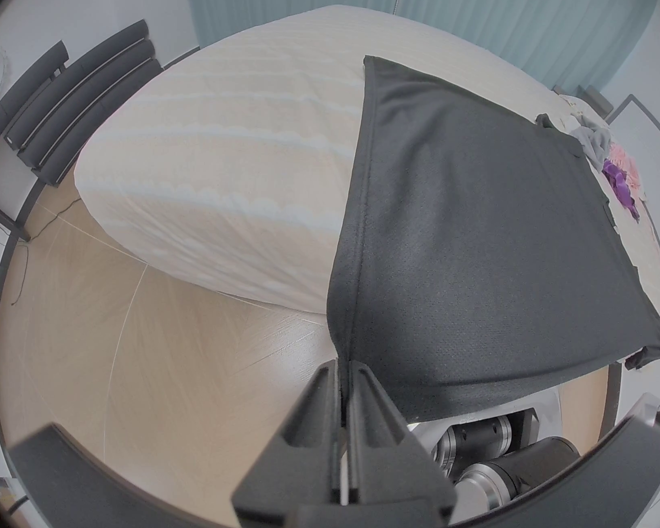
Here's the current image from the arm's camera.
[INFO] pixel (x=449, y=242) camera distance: 15.3 cm.
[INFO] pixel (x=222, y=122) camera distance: 18.8 cm.
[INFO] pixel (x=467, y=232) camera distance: 15.8 cm.
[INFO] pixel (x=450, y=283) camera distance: 14.2 cm.
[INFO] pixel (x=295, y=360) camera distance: 51.3 cm.
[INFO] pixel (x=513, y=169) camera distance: 19.4 cm.
